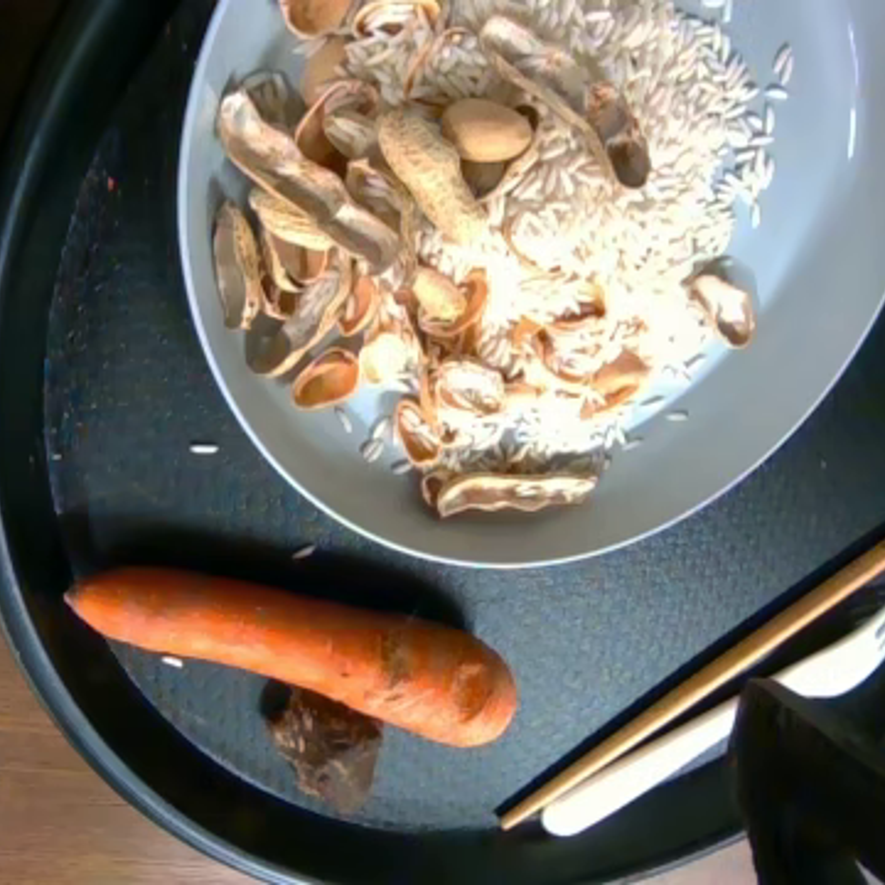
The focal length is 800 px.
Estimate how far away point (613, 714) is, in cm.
28.7
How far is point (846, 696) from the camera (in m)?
0.31
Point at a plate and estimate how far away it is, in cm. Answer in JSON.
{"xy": [856, 269], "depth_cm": 21.1}
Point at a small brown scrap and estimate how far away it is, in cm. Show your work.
Position in the image: (330, 746)
Edges: (268, 722), (374, 774)
Apparent size = sqrt((374 - 268)^2 + (774 - 722)^2) = 118 px
Real size ≈ 3.5 cm
Distance = focal length * real size / apparent size = 800 * 3.5 / 118 = 23.7 cm
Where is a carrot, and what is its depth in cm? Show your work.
Position in the image: (291, 652)
Edges: (94, 575), (514, 707)
Apparent size = sqrt((514 - 94)^2 + (707 - 575)^2) = 440 px
Real size ≈ 12.4 cm
Distance = focal length * real size / apparent size = 800 * 12.4 / 440 = 22.5 cm
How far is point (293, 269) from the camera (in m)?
0.18
